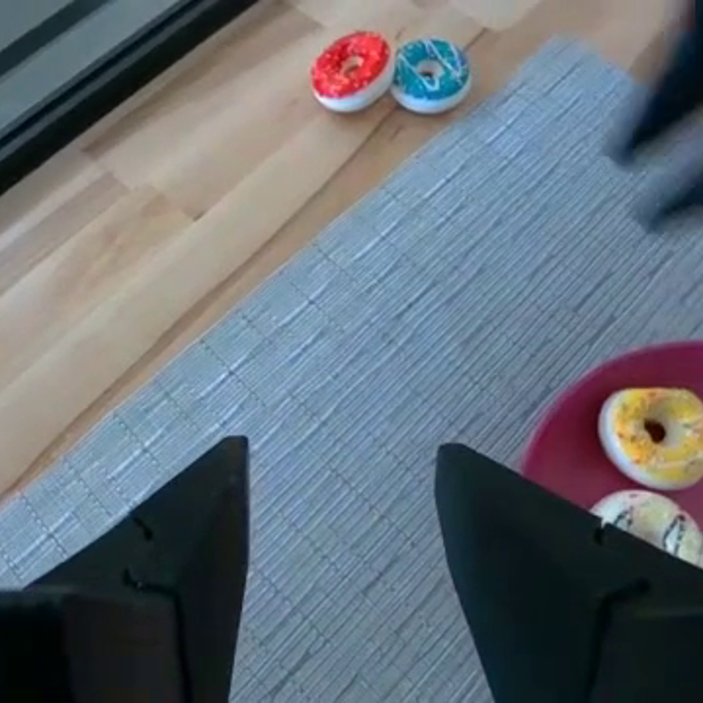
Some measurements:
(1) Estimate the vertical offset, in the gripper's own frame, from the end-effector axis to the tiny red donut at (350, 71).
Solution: up 87 millimetres
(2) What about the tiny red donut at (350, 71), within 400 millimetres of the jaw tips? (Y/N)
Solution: Y
